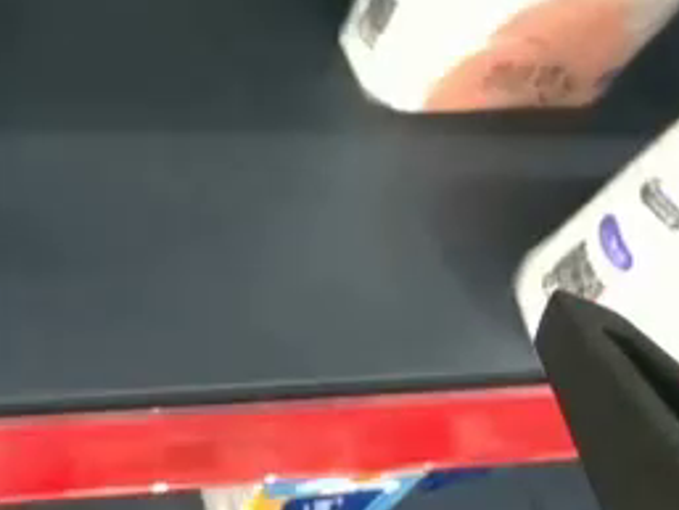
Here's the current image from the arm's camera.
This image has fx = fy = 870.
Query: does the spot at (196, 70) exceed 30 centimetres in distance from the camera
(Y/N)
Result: Y
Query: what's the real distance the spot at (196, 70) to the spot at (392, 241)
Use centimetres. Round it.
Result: It's about 13 centimetres.
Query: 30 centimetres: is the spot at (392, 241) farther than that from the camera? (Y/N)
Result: Y
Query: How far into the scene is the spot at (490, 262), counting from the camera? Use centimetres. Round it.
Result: 45 centimetres or so.
